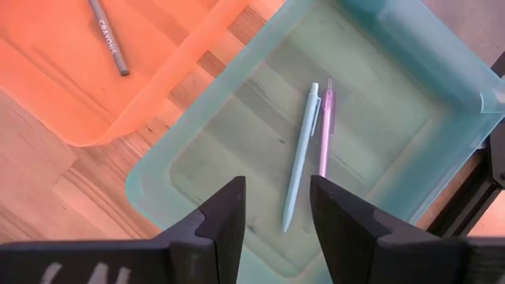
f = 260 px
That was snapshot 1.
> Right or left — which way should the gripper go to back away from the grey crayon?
right
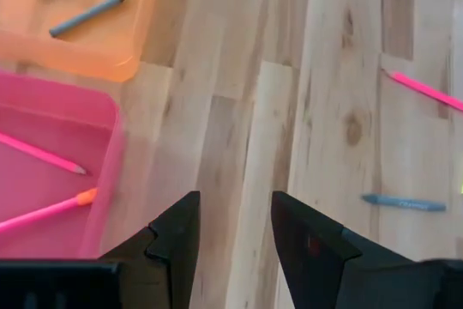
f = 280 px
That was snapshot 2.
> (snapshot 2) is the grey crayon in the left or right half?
left
